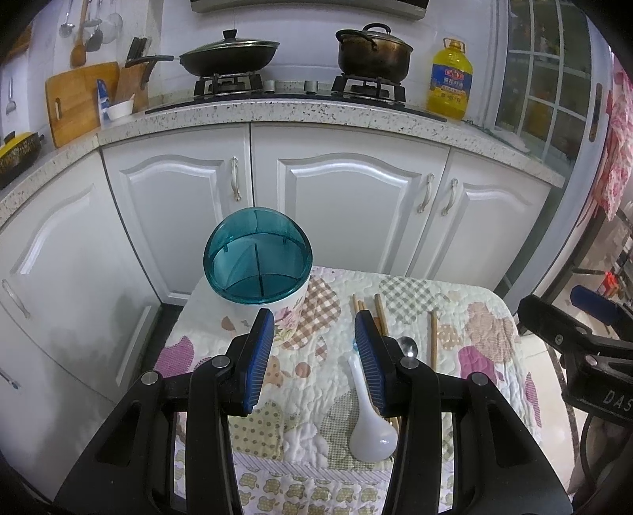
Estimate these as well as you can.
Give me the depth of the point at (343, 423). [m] 0.234 m
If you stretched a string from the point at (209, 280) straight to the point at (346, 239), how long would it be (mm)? 446 mm
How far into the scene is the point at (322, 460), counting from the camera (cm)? 19.8 cm
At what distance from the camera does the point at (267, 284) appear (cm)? 26.6 cm
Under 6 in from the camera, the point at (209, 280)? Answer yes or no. no
